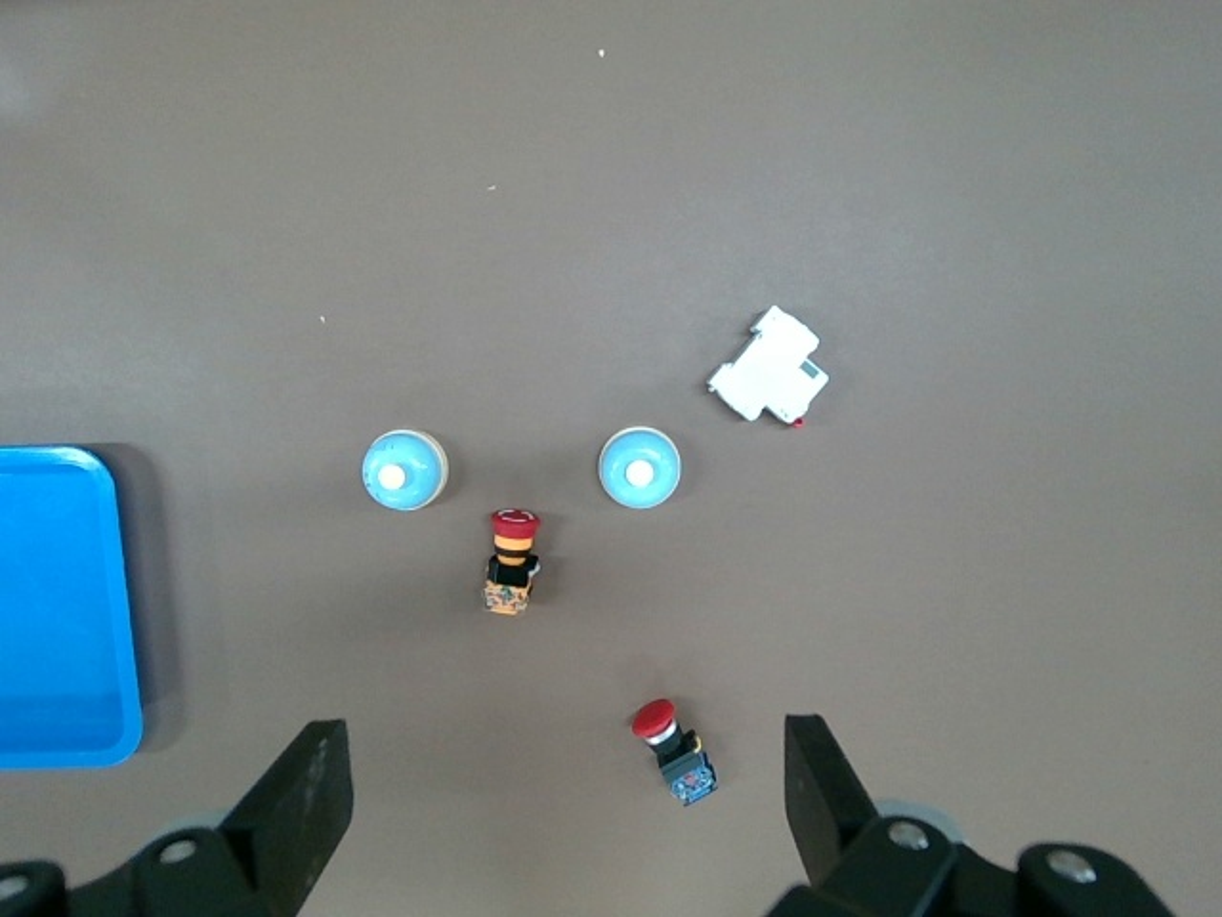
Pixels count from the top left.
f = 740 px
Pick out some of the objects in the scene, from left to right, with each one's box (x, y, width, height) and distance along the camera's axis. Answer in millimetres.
1. blue plastic tray: [0, 447, 143, 323], 618 mm
2. blue round lid: [363, 430, 86, 80], 550 mm
3. toy figure: [483, 508, 57, 107], 571 mm
4. blue round lid: [600, 426, 82, 82], 545 mm
5. toy figure: [632, 699, 86, 107], 582 mm

